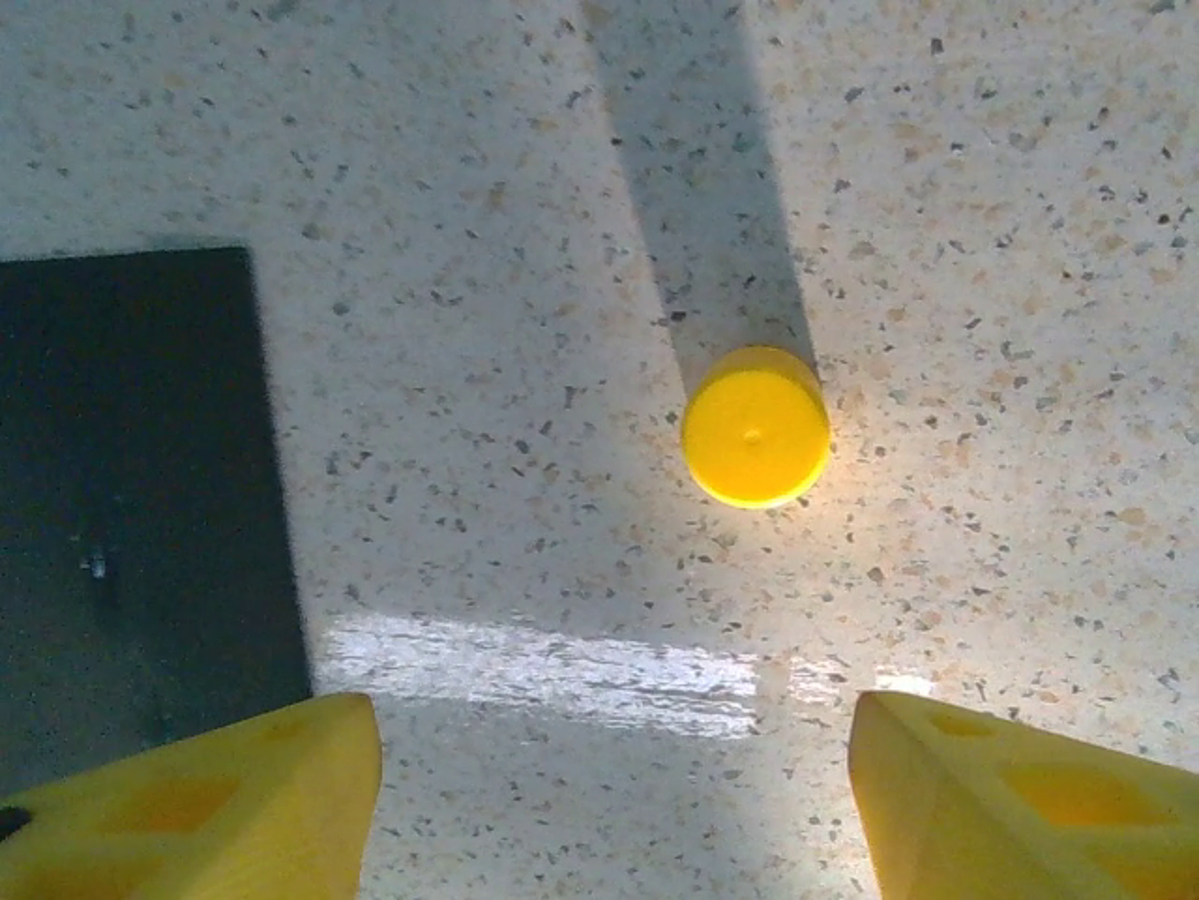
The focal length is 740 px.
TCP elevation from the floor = 2.6 inches
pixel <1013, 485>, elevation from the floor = 0.0 inches
